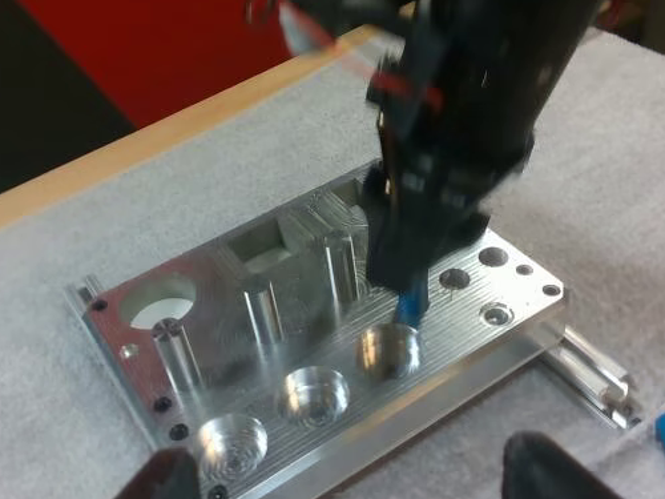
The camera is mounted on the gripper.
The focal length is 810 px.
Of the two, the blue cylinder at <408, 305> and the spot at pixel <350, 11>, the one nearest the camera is the spot at pixel <350, 11>.
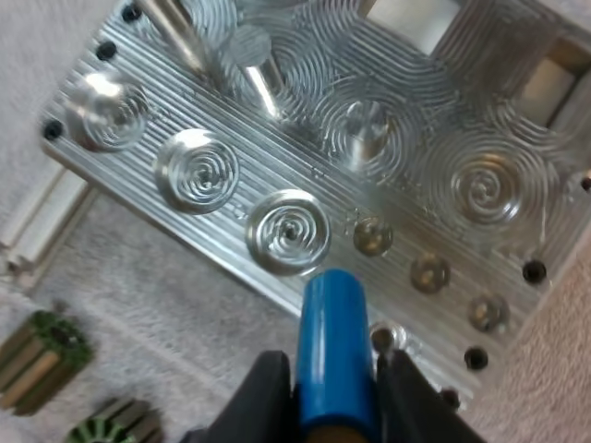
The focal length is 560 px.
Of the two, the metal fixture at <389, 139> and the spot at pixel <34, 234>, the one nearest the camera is the metal fixture at <389, 139>.
